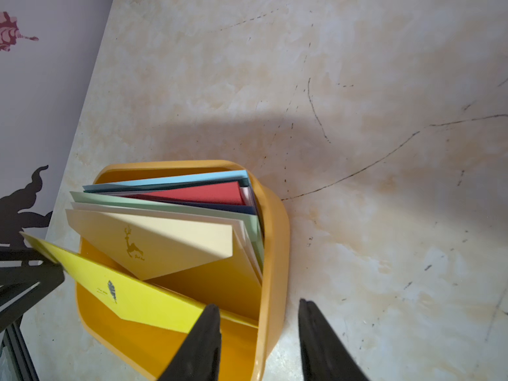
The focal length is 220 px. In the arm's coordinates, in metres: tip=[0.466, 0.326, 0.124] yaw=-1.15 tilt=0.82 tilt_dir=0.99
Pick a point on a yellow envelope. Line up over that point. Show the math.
Yellow envelope: at (135, 296)
Going straight down, the gripper lands at: (322, 278)
Gap right in the image ≈ -0.115 m
Gap up in the image ≈ -0.010 m
Image right, in the arm's axes = (cos(yaw), sin(yaw)) = (cos(-1.15), sin(-1.15)) = (0.408, -0.913)
Image up, in the arm's axes = (-sin(yaw), cos(yaw)) = (0.913, 0.408)
Move = gap right × image right + gap up × image up = -0.115 × (0.408, -0.913) + (-0.010) × (0.913, 0.408) = (-0.056, 0.101) m
Goal = tip + move = (0.466, 0.326) + (-0.056, 0.101) = (0.410, 0.427) m
Distance to move = √((-0.056)² + 0.101²) = 0.115 m
Lined up already (within 0.02 m)? 0.115 ≥ 0.02, so no
